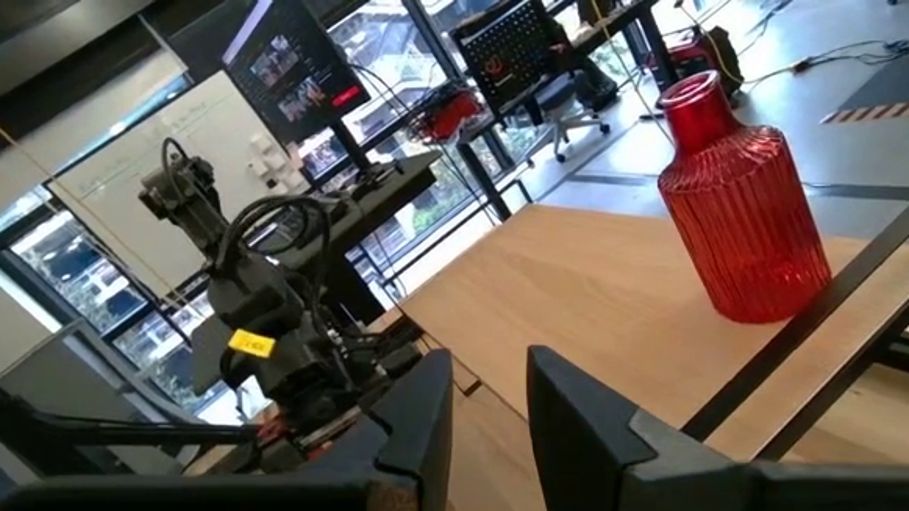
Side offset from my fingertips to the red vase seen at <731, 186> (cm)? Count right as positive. 12.2
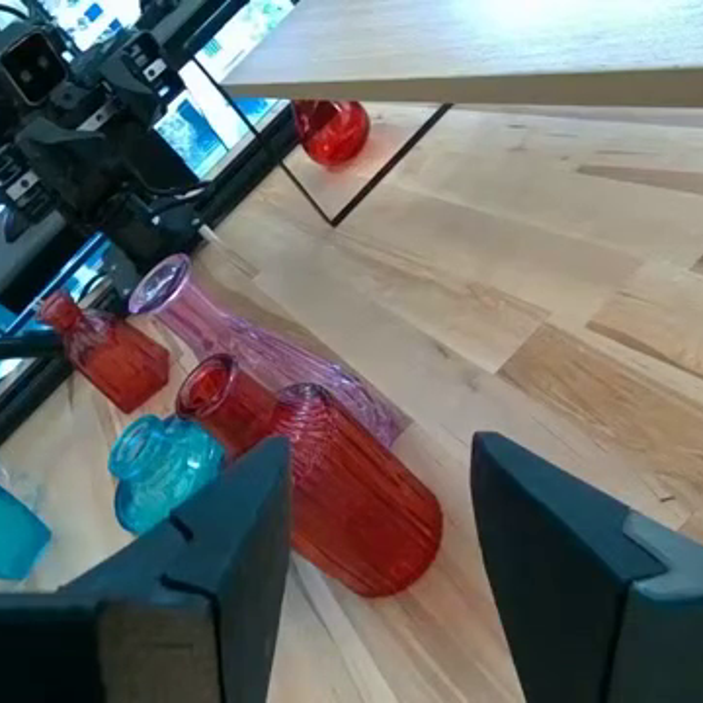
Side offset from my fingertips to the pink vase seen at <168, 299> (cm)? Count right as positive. -7.6
